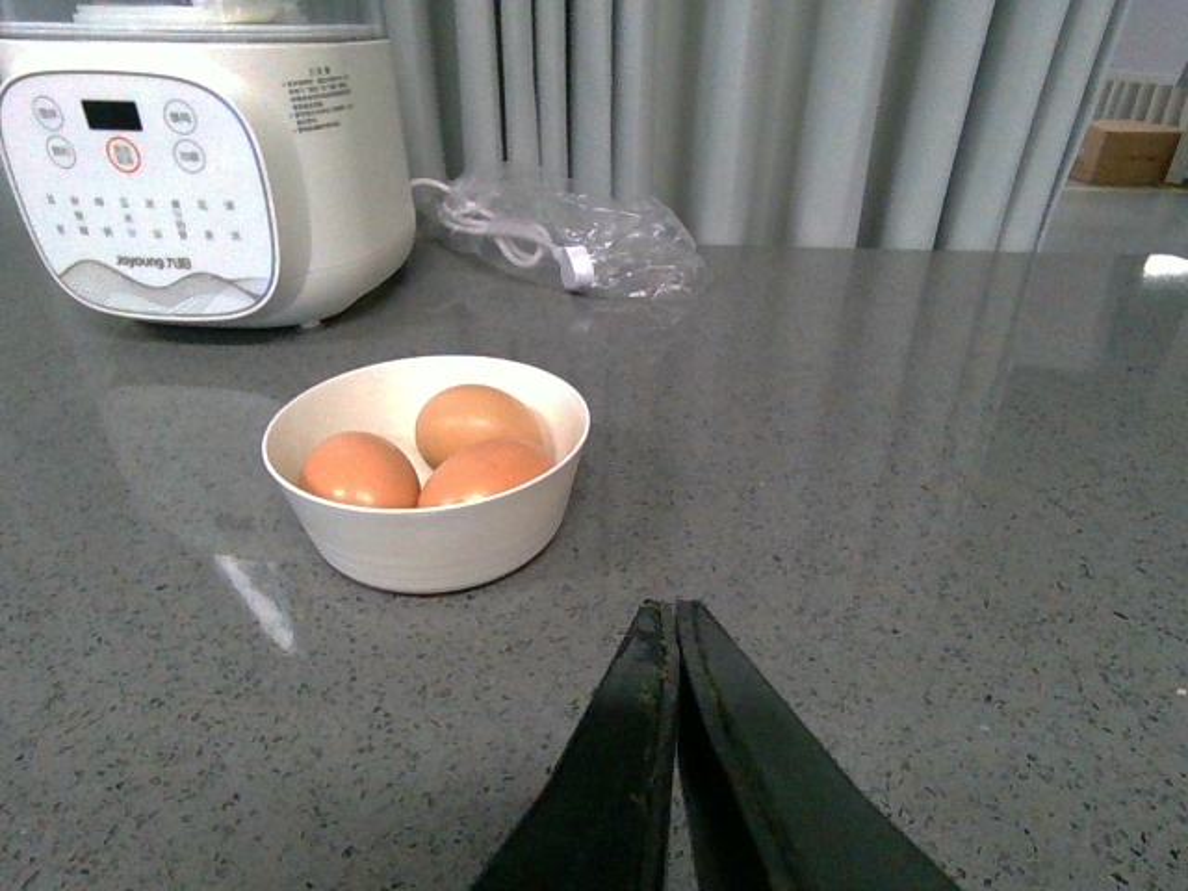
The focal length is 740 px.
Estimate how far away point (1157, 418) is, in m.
0.386
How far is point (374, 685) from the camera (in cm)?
22.9
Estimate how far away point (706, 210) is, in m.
0.689
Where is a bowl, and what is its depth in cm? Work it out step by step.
Pixel: (459, 546)
Endpoints: (271, 474), (574, 474)
Size in the image = 574 - 271 = 303 px
True size: about 10.3 cm
Depth = focal length * true size / size in the image = 740 * 10.3 / 303 = 25.2 cm
